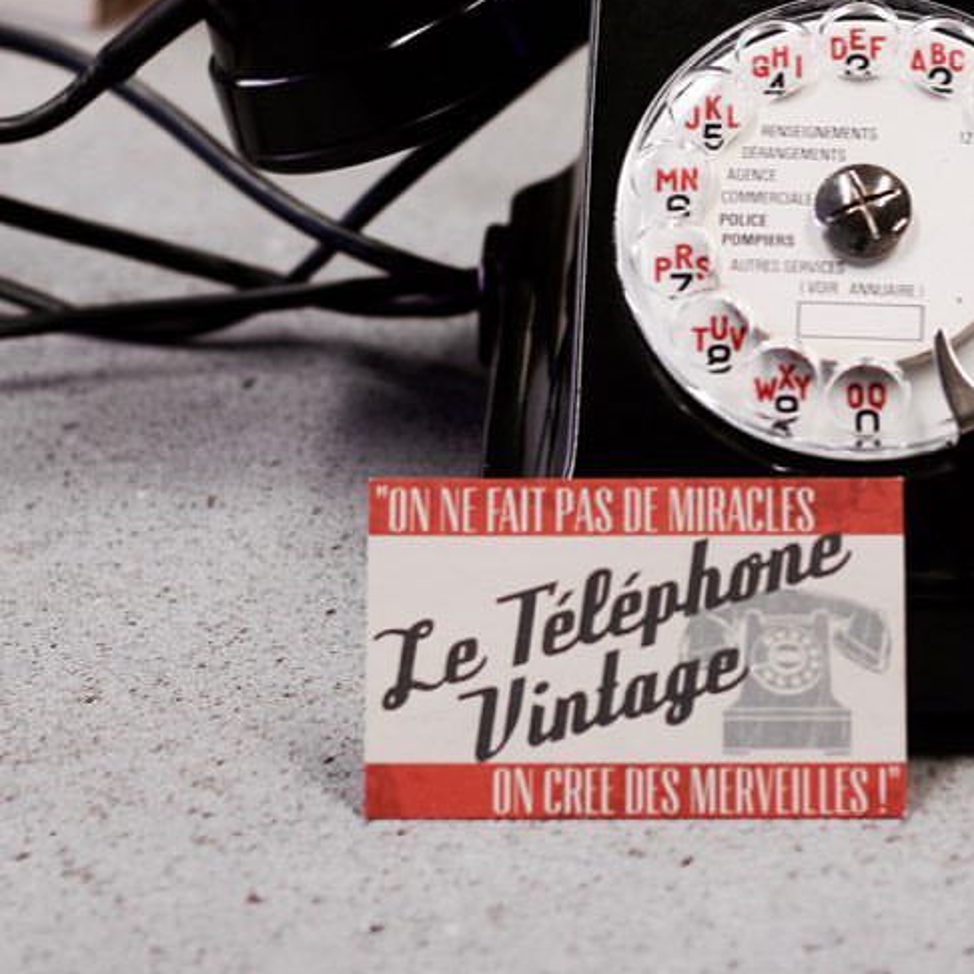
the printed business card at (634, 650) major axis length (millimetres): 86
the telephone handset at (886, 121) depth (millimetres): 588
